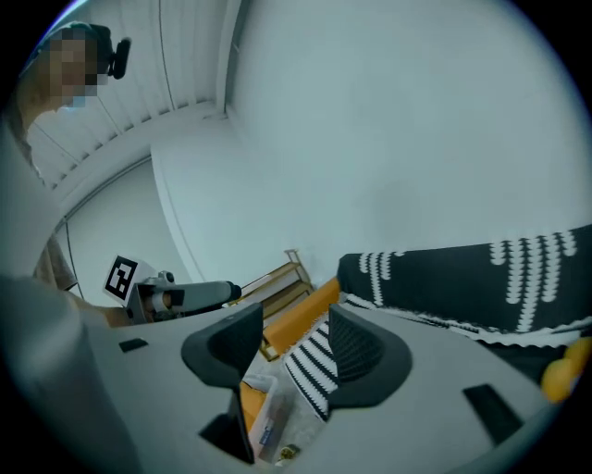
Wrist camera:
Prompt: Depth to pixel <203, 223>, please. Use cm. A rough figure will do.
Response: 119cm

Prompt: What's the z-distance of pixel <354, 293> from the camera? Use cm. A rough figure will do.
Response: 79cm

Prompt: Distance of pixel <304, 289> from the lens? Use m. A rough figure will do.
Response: 1.18m

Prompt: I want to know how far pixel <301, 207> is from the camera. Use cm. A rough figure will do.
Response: 108cm

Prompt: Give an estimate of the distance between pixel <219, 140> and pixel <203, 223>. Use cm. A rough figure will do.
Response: 101cm

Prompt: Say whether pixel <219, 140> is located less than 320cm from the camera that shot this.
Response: yes

